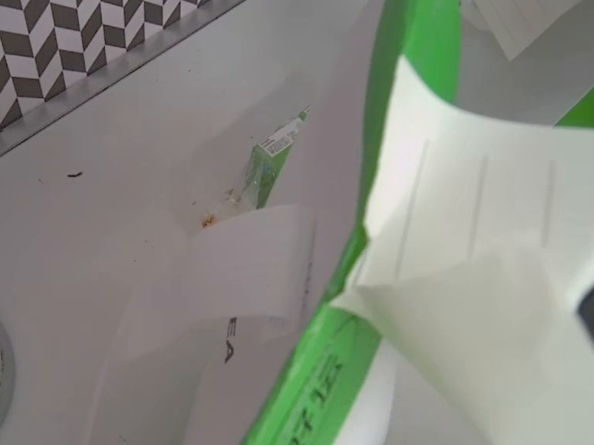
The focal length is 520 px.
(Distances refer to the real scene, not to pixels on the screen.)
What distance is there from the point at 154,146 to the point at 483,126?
0.40 meters

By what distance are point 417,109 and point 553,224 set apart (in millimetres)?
28

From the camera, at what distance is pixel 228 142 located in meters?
0.48

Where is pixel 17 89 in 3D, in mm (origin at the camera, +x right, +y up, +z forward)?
(-233, 105, 420)

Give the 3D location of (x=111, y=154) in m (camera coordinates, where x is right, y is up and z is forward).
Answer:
(-0.160, 0.054, 0.444)

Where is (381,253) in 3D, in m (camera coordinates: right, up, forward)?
(0.012, -0.005, 0.085)

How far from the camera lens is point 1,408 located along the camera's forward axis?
1.004ft

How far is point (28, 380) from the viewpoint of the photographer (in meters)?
0.33

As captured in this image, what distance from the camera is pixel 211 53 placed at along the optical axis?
53.4 centimetres

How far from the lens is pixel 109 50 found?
484mm

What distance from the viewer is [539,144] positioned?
101 millimetres

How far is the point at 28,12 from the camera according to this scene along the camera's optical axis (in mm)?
393

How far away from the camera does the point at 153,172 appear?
444 millimetres

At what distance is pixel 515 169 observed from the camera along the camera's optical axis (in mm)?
96
